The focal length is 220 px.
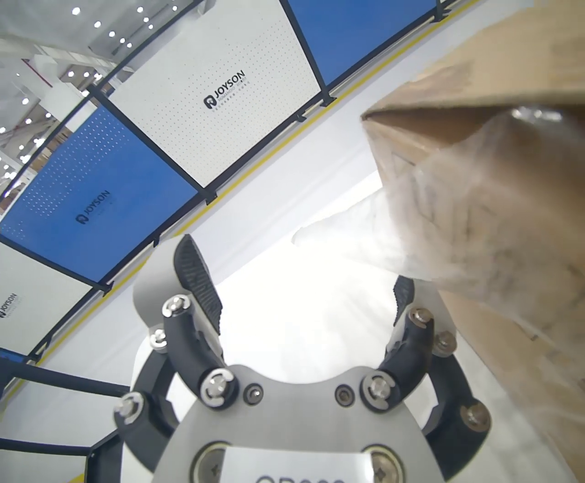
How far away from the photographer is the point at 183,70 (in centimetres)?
148.4

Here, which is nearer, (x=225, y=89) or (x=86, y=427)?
(x=86, y=427)

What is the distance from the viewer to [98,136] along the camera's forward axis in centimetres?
149.9

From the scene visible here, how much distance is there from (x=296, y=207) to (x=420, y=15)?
2.19 metres

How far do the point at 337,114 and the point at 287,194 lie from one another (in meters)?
0.85

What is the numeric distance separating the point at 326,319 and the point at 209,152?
1990 mm

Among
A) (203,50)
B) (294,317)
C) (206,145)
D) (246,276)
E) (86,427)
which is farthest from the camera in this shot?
(206,145)

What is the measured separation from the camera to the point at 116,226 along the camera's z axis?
187.3cm

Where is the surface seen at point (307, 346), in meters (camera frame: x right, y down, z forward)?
(0.009, 0.104, 0.216)

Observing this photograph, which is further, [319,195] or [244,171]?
[244,171]

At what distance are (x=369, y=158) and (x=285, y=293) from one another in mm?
1197

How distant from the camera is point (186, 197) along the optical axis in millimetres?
1975

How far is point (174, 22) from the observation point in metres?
1.35

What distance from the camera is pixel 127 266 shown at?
210.0cm

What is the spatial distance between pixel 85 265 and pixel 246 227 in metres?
1.74

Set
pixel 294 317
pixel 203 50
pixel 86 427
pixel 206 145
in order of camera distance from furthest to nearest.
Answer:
pixel 206 145, pixel 203 50, pixel 86 427, pixel 294 317

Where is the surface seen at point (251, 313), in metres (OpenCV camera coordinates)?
(-0.059, 0.092, 0.277)

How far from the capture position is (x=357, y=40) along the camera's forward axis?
5.744 feet

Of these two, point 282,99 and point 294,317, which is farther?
point 282,99

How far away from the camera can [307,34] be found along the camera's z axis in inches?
63.88

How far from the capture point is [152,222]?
1980 millimetres

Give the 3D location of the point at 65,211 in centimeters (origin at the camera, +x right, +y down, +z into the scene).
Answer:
(-188.6, -23.9, 165.2)

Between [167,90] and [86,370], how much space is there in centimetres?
208.5
